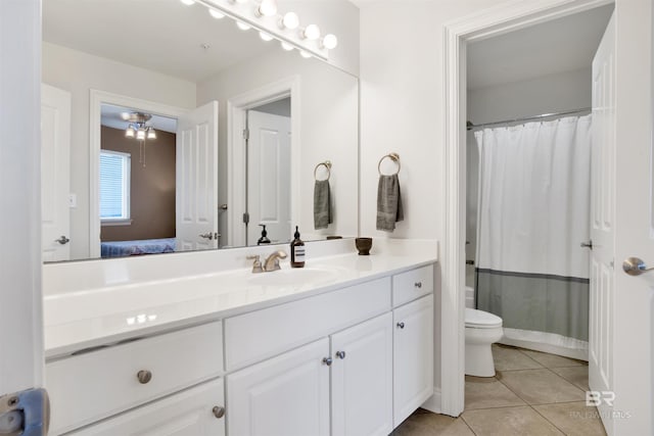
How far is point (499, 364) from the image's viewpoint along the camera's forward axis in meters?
2.67

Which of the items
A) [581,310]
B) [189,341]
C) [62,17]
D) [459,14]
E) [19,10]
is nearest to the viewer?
[19,10]

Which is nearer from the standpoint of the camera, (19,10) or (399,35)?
(19,10)

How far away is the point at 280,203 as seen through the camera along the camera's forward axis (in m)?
1.97

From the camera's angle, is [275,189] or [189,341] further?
[275,189]

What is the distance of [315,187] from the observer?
2.17 m

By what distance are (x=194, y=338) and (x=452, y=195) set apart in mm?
1504

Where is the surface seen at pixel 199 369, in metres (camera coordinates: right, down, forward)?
(-0.33, 0.39, 0.95)

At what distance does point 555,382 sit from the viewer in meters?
2.37

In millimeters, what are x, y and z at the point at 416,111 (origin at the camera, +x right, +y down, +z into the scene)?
(509, -605, 2109)

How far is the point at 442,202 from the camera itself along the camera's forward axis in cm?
201

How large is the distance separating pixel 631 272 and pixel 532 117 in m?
1.89

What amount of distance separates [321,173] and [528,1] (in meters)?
1.33

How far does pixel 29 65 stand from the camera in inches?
12.2

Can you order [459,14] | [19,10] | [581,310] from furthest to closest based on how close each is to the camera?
[581,310] > [459,14] > [19,10]

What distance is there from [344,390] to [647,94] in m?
1.65

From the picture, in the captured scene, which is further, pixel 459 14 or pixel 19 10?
pixel 459 14

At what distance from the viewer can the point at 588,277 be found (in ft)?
9.00

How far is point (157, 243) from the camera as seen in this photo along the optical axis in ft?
4.71

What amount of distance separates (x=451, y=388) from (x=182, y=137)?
1832mm

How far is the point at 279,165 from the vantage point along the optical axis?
1999 mm

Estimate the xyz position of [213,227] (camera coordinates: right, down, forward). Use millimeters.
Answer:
(-502, 41, 1632)

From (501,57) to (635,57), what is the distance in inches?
60.7
